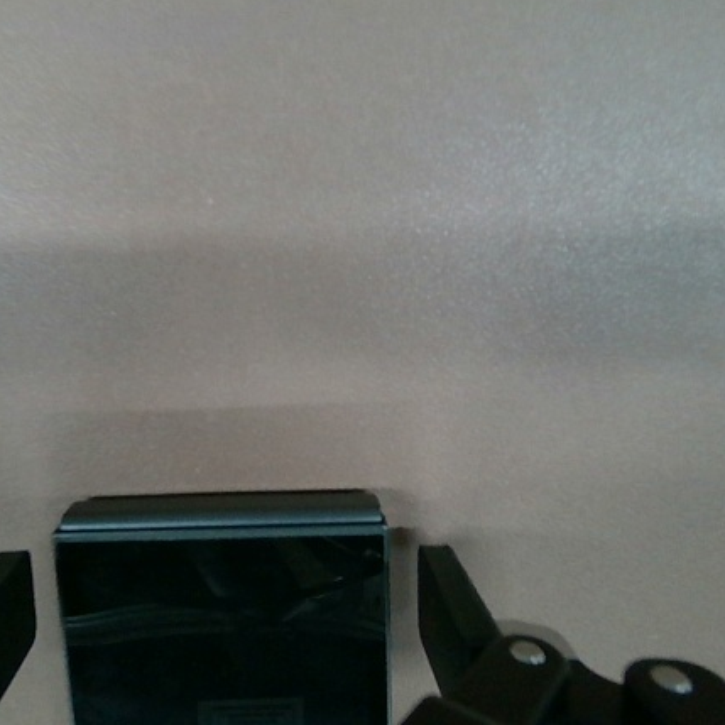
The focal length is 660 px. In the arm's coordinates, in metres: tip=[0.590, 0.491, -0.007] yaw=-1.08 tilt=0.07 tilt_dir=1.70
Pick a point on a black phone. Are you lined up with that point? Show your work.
Black phone: at (223, 631)
Spot straight below the gripper: (226, 560)
Offset right in the image ≈ 0.003 m
Offset up in the image ≈ -0.003 m
Image right, in the arm's axes = (cos(yaw), sin(yaw)) = (cos(-1.08), sin(-1.08)) = (0.471, -0.882)
Image up, in the arm's axes = (-sin(yaw), cos(yaw)) = (0.882, 0.471)
Move = offset right × image right + offset up × image up = 0.003 × (0.471, -0.882) + (-0.003) × (0.882, 0.471) = (-0.001, -0.004) m
Goal = tip + move = (0.590, 0.491) + (-0.001, -0.004) = (0.589, 0.487) m
Length of the move = √((-0.001)² + (-0.004)²) = 0.004 m
Lined up (within 0.02 m)? 0.004 < 0.02, so yes
